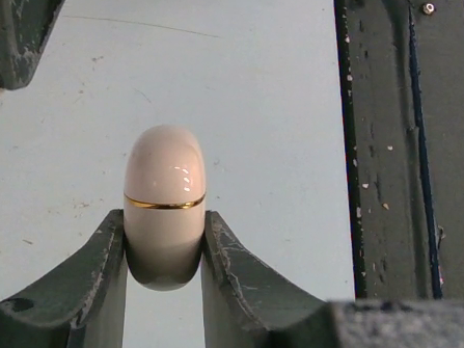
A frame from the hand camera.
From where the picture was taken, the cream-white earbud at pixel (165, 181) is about 11.6 centimeters away.
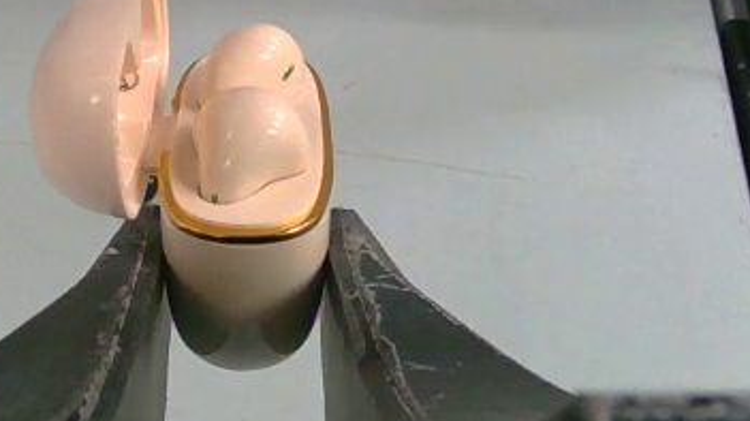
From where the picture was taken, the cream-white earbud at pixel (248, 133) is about 11.7 centimeters away.
